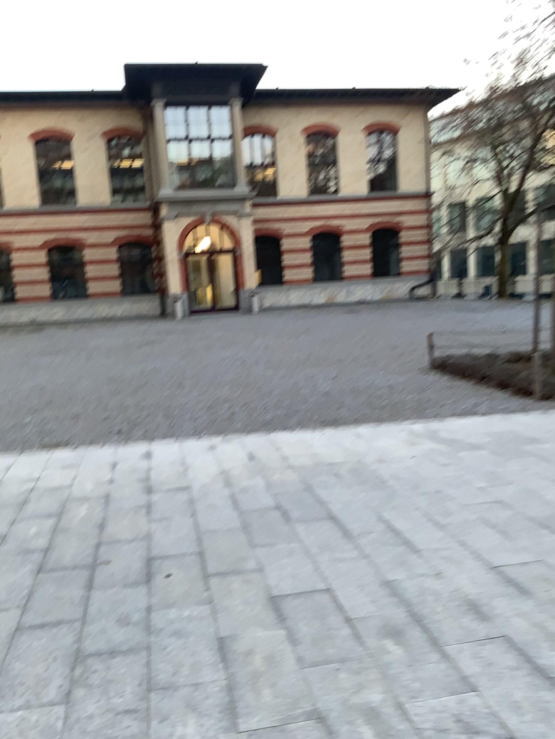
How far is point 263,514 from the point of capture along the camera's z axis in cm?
405

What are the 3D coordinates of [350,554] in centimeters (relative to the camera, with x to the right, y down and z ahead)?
(41, 107, 341)

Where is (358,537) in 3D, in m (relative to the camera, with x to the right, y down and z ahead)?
(0.49, 1.04, 3.64)

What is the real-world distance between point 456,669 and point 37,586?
6.87 feet

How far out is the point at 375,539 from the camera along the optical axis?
3.60m

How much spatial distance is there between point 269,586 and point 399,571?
0.68m

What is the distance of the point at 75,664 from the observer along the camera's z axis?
98.3 inches

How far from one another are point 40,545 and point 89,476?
4.17 feet

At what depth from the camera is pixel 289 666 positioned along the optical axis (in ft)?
8.02

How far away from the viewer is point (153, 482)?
4.75 m

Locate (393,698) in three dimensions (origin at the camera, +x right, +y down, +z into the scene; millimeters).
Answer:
(424, 1225, 2236)

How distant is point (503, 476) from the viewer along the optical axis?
4.66m

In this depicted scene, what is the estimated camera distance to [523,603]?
2.85 metres

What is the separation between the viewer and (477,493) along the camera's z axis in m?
4.31

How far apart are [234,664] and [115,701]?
47cm

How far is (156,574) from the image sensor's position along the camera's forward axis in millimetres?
3240
